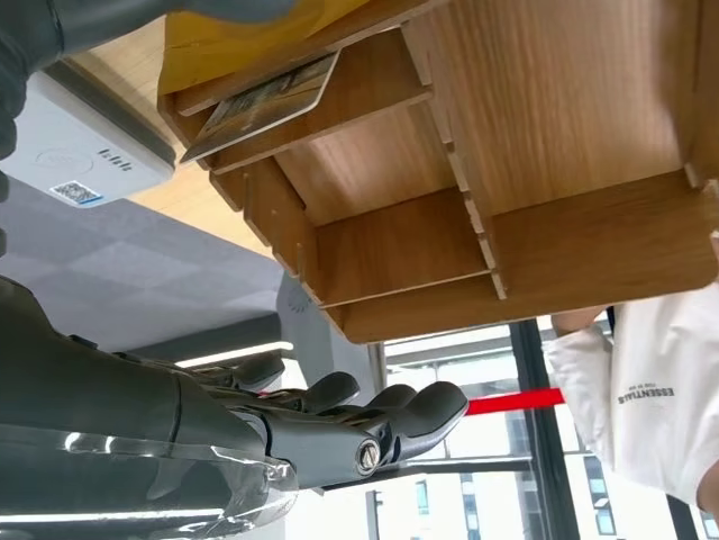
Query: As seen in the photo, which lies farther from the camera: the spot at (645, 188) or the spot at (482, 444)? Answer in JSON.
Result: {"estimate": "spot at (482, 444)"}
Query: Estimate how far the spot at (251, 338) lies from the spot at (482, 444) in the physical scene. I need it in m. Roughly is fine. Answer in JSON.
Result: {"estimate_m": 1.9}
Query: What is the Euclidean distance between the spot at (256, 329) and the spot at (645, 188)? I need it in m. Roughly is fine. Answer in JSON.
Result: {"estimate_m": 3.6}
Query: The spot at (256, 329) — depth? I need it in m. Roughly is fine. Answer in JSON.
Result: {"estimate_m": 3.7}
